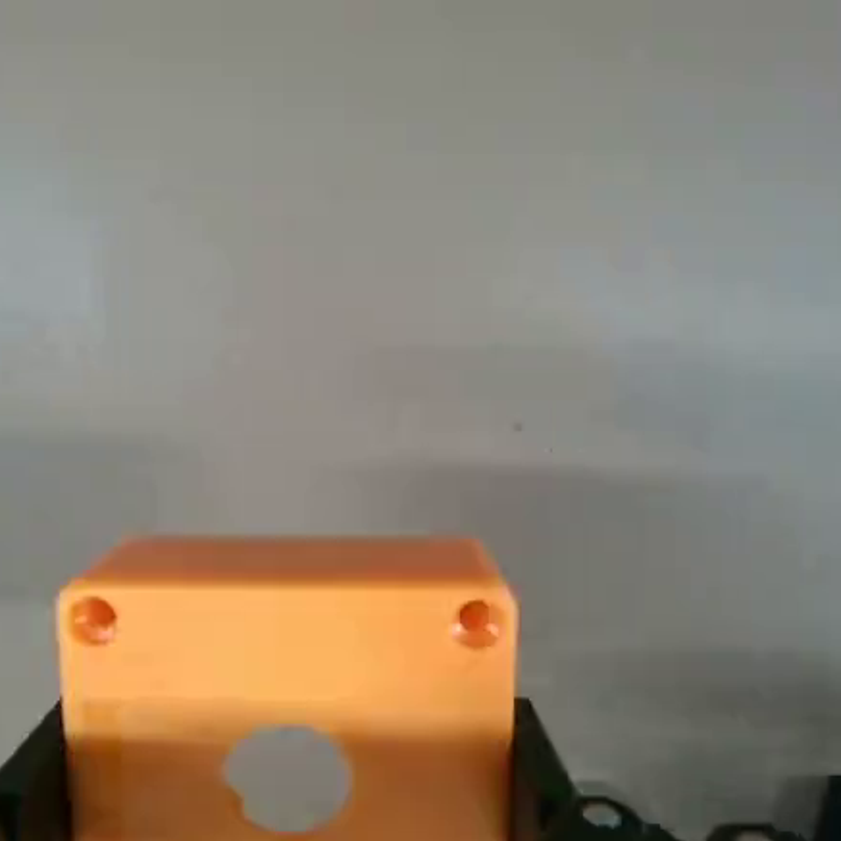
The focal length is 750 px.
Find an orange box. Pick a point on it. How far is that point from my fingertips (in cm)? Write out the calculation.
Where the fingertips would meet: pixel (300, 714), depth ~ 15.6 cm
Orange box: pixel (197, 643), depth ~ 12.3 cm
Forward = object depth - fingertip depth = 12.3 - 15.6 = -3.3 cm
Right of the fingertips ~ -1.5 cm
Down from the fingertips ~ -2.3 cm
Straight-line distance = sqrt(forward**2 + right**2 + down**2) = sqrt((-3.3)**2 + (-1.5)**2 + (-2.3)**2) = 4.3 cm
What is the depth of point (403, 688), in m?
0.123
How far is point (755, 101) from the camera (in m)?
0.311
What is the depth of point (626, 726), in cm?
36.1
